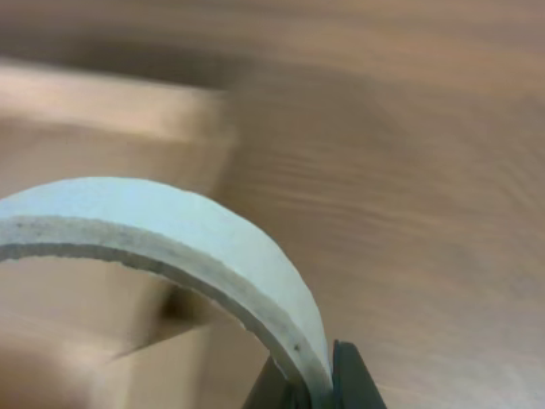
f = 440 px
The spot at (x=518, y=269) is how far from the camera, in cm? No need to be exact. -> Approximately 27 cm
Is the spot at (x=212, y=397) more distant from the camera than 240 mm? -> Yes
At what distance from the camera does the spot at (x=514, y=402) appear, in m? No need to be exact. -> Approximately 0.26 m
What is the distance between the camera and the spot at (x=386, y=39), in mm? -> Approximately 309 mm
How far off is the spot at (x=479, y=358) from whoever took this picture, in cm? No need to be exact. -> Approximately 27 cm
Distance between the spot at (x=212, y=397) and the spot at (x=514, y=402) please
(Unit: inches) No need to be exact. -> Approximately 8 in
